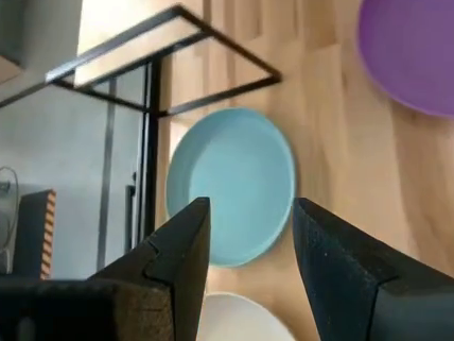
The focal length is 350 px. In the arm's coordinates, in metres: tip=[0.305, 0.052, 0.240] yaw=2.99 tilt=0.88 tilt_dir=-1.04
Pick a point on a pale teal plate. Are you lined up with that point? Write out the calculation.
Pale teal plate: at (233, 182)
Spot straight below the gripper: (411, 241)
Gap right in the picture ≈ -0.182 m
Gap up in the picture ≈ 0.075 m
Picture right, in the arm's axes = (cos(yaw), sin(yaw)) = (cos(2.99), sin(2.99)) = (-0.989, 0.151)
Picture up, in the arm's axes = (-sin(yaw), cos(yaw)) = (-0.151, -0.989)
Move = gap right × picture right + gap up × picture up = -0.182 × (-0.989, 0.151) + 0.075 × (-0.151, -0.989) = (0.169, -0.102) m
Goal = tip + move = (0.305, 0.052) + (0.169, -0.102) = (0.474, -0.050) m
Length of the move = √(0.169² + (-0.102)²) = 0.197 m
Lined up (within 0.02 m)? 0.197 ≥ 0.02, so no
